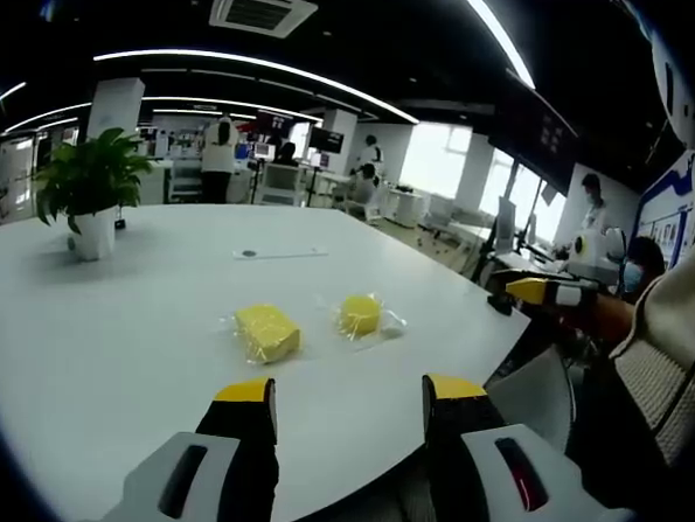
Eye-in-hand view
Q: distance camera pixel [419, 111]
Round it. Spell it out.
A: four hundred eighty-two centimetres
Q: How far back from the lens is pixel [431, 98]? Round it. Spell it out.
A: four hundred centimetres
Q: What's the additional depth of pixel [499, 178] compared with pixel [452, 342]? Round it. Spell it out.
A: three hundred sixty-three centimetres
Q: How much farther from the camera is pixel [354, 251] than pixel [347, 345]? Round it. Spell it out.
A: forty-four centimetres
Q: In the actual world, pixel [431, 98] is how far from pixel [347, 345]? Round it. Spell it out.
A: five hundred twenty-four centimetres
